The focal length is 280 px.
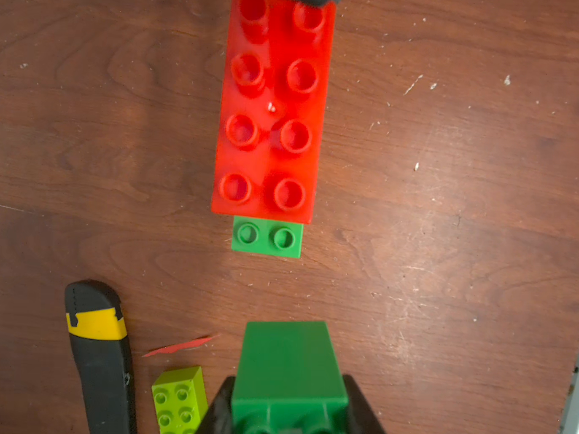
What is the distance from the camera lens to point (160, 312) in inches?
9.08

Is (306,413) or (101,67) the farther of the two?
(101,67)

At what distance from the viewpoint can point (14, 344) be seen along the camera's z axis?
0.235m

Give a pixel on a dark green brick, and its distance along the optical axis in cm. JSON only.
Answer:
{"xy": [286, 365], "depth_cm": 9.1}

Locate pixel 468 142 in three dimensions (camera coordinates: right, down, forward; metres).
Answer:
(0.138, -0.054, 0.219)

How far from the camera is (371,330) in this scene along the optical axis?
228mm

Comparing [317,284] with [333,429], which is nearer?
[333,429]

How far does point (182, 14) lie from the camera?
0.723 ft

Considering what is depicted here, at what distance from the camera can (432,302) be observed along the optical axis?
226 millimetres

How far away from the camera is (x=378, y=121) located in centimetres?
22.1

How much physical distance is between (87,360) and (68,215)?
108mm

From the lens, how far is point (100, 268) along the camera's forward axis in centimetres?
23.0

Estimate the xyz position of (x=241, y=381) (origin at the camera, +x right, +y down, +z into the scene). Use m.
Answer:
(-0.015, 0.046, 0.085)

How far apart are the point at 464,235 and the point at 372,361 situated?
0.120 m

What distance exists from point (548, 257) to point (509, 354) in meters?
0.080

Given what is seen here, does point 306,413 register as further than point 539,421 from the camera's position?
No

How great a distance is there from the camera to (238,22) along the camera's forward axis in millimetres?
91

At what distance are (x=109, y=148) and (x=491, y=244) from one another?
311 mm

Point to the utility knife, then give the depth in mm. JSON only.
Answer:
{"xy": [103, 365], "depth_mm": 217}
